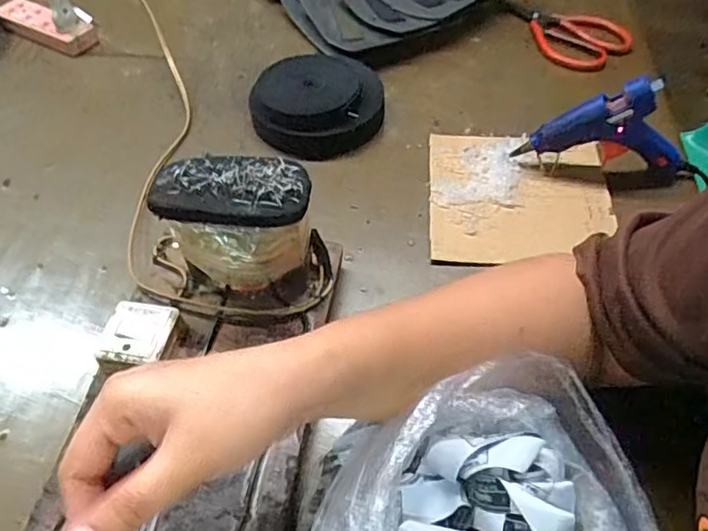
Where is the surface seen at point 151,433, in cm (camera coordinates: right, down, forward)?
(-8.5, 7.1, 24.3)

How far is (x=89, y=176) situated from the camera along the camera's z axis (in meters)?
0.557

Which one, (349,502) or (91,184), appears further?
(91,184)

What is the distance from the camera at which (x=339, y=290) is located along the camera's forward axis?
46.4cm

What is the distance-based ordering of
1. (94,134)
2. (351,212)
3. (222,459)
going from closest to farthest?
(222,459) < (351,212) < (94,134)

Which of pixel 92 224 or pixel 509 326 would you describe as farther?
pixel 92 224

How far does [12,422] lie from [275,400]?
10.04 inches

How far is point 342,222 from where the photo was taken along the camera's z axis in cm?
50.4

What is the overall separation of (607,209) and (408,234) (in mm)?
178

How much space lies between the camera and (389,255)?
0.488m

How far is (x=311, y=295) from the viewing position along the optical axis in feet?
1.401

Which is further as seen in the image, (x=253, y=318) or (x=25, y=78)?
(x=25, y=78)

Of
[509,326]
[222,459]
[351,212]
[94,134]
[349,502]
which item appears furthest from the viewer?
[94,134]

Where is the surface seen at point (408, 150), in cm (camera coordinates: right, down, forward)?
(5.3, -11.1, 56.1)

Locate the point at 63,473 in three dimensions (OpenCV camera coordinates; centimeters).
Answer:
(-12.0, 8.6, 24.0)

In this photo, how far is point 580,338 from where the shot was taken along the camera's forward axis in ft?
1.094

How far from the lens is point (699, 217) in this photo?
11.82 inches

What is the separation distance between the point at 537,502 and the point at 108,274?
36.9 centimetres

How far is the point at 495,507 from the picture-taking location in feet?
0.905

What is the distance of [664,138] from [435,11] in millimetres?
312

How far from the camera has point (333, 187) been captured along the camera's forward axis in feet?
1.741

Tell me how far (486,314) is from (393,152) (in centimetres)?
27.2

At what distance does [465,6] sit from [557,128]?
0.955 ft
